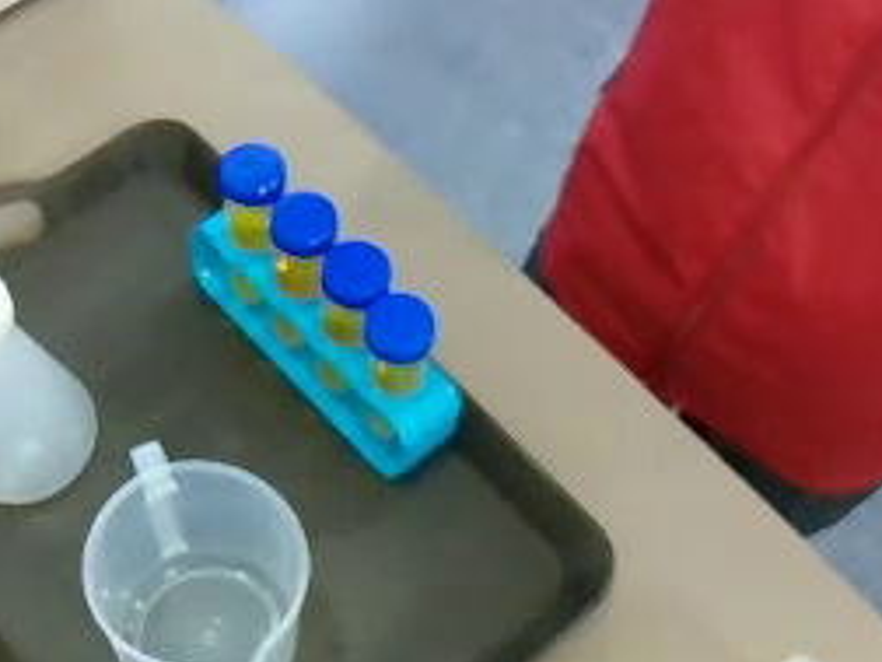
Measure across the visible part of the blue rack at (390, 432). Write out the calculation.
Actual size ≈ 17.8 cm
Edge pixels: (212, 214), (437, 450)
Size in pixels = √((437 − 212)² + (450 − 214)²) = 326 px
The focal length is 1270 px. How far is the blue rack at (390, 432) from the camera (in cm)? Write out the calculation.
Depth = focal length × actual size ÷ size in pixels = 1270 × 17.8 ÷ 326 = 69.3 cm
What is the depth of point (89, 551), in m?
0.532
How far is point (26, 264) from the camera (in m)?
0.728
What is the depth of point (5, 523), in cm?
65.6
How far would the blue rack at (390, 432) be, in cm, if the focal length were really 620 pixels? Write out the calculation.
Depth = focal length × actual size ÷ size in pixels = 620 × 17.8 ÷ 326 = 33.9 cm
